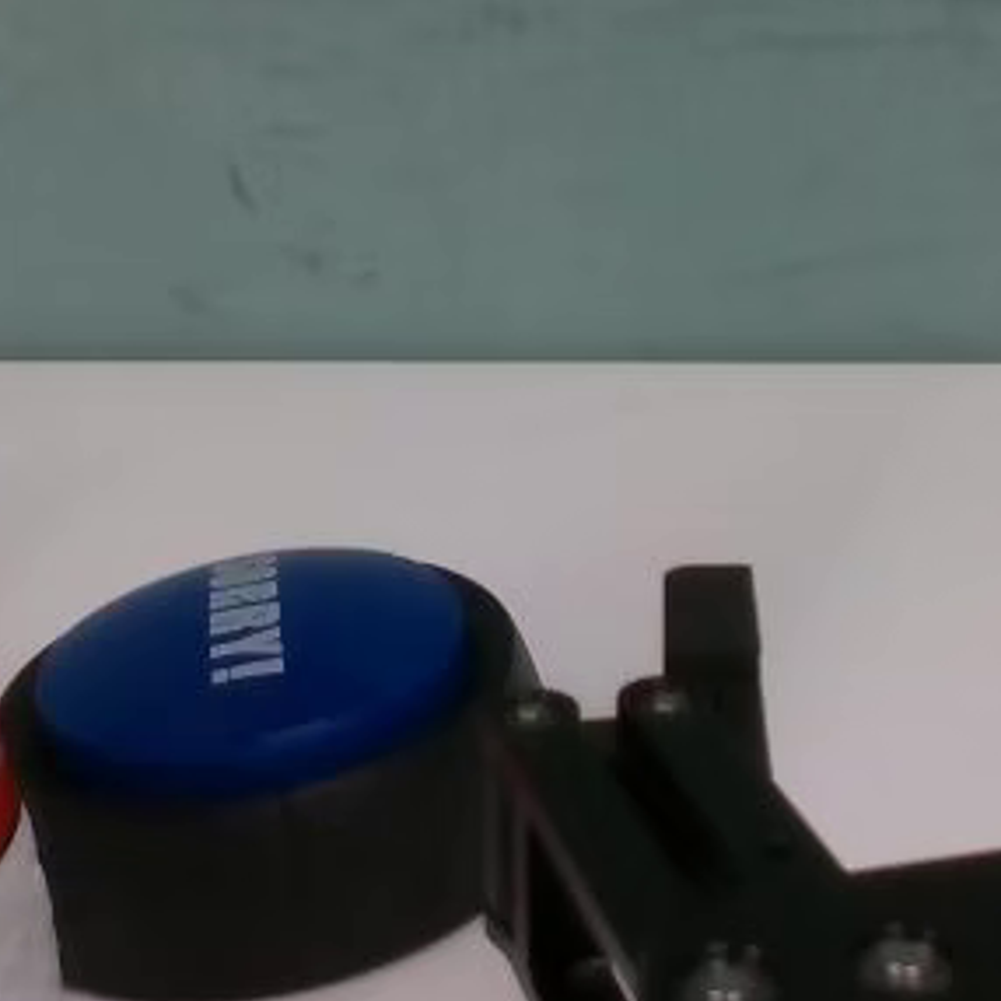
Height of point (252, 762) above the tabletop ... 35 mm
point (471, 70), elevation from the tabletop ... 74 mm
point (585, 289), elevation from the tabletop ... 18 mm
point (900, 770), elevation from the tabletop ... 0 mm
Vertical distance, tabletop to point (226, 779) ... 33 mm
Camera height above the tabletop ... 182 mm
